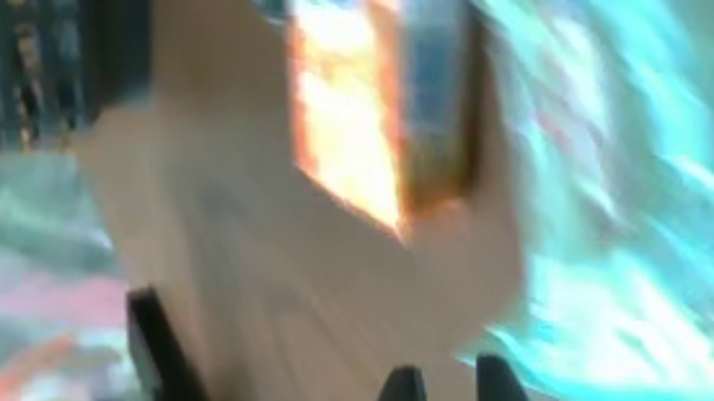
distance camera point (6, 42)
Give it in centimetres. Depth: 49 cm.
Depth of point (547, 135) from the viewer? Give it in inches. Roughly 6 in.
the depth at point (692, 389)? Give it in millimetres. It's about 138 mm away.
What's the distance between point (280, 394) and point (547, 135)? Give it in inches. Around 12 in, point to point.
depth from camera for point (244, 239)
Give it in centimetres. Maybe 43 cm.
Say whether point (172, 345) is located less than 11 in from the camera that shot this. no
